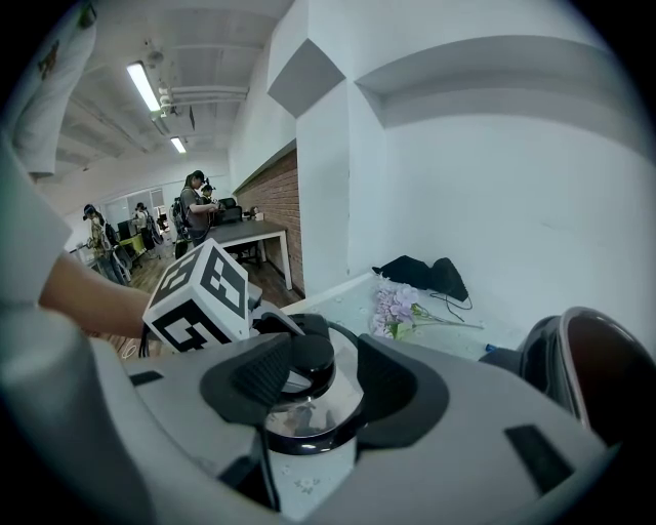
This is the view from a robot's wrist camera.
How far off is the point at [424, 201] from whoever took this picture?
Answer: approx. 470 mm
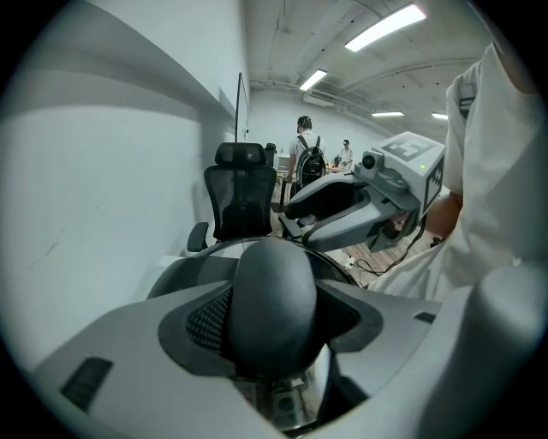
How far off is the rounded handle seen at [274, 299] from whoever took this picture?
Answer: approx. 84 mm
